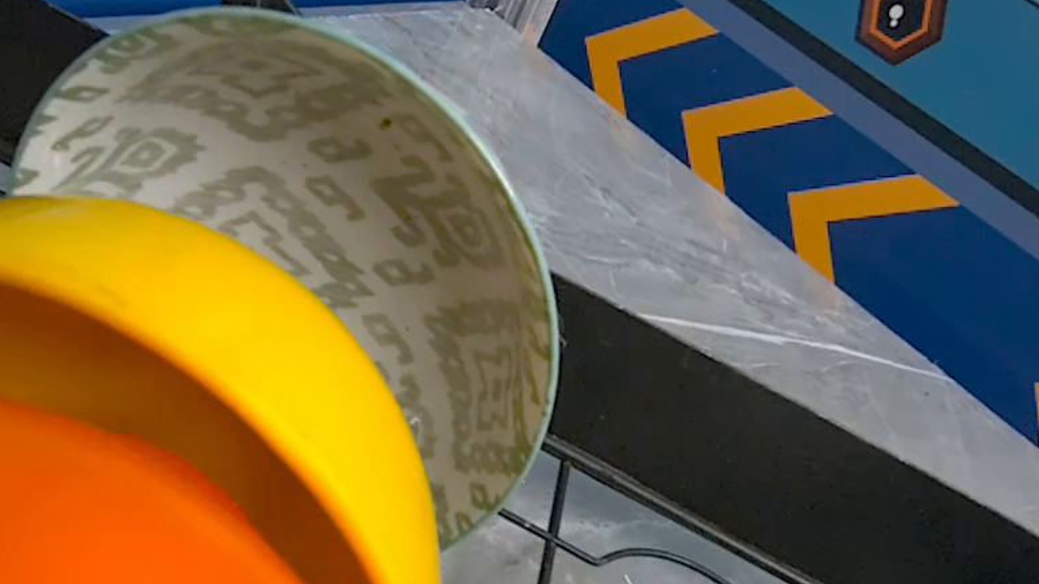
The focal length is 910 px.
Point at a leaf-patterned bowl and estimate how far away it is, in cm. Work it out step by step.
Pixel: (245, 122)
Endpoints: (103, 40), (550, 410)
Apparent size = √((550 - 103)² + (410 - 40)²) = 580 px
Real size ≈ 11.0 cm
Distance from the camera = focal length × real size / apparent size = 910 × 11.0 / 580 = 17.3 cm
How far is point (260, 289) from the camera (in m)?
0.12
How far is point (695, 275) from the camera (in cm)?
42.8
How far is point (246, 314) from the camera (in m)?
0.12
